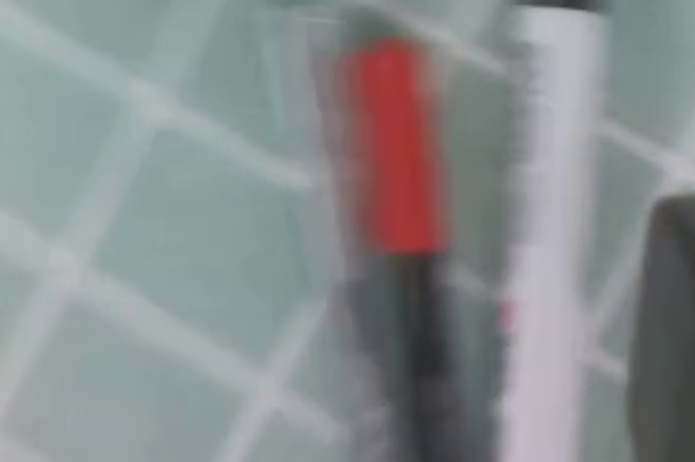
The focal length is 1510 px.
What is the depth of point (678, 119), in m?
0.29
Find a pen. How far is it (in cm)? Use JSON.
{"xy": [558, 28], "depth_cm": 28.0}
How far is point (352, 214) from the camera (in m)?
0.29
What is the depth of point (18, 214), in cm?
31.4
